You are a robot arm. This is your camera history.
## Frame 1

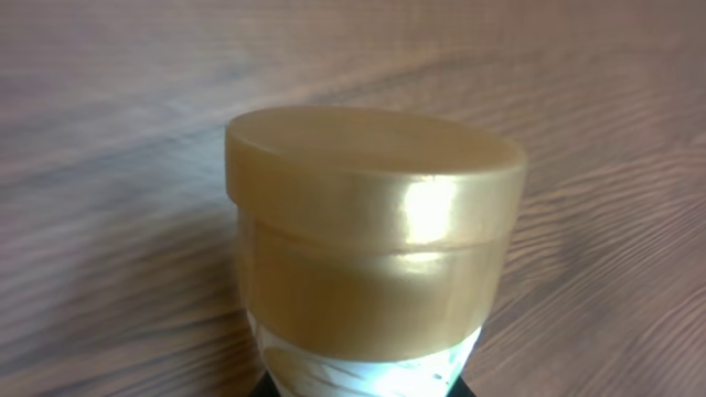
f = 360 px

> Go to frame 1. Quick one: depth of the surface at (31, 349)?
Estimated at 0.147 m.
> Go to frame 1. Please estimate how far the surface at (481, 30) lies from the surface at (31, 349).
Roughly 0.339 m in a straight line.
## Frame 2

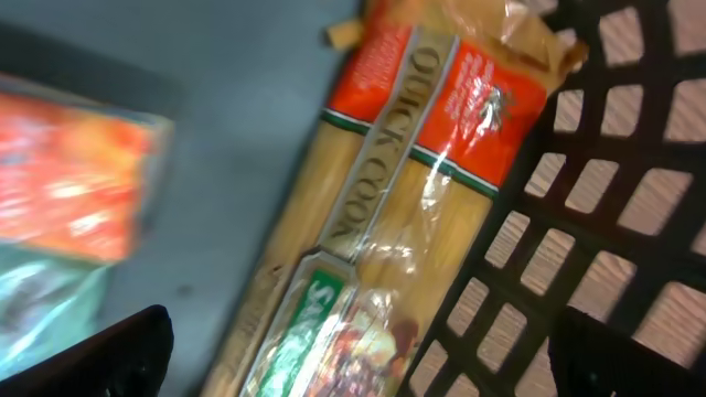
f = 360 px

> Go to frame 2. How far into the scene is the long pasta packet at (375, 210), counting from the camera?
The long pasta packet at (375, 210) sits about 0.140 m away.
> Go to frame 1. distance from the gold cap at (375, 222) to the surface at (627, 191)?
Estimated: 0.406 m.
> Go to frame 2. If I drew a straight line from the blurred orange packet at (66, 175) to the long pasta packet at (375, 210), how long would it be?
0.108 m
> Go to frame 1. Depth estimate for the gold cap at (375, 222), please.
Somewhere near 0.059 m.
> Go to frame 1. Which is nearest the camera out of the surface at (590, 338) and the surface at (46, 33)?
Should be the surface at (46, 33).
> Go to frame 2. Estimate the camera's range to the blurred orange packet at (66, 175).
0.120 m or so.
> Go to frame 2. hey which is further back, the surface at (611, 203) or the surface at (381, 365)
The surface at (381, 365) is further away.
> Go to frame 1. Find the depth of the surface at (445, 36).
Looks like 0.269 m.
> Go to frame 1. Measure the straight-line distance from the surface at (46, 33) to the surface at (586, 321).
Around 0.414 m.
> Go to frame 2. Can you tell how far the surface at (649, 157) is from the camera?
It's roughly 0.120 m from the lens.
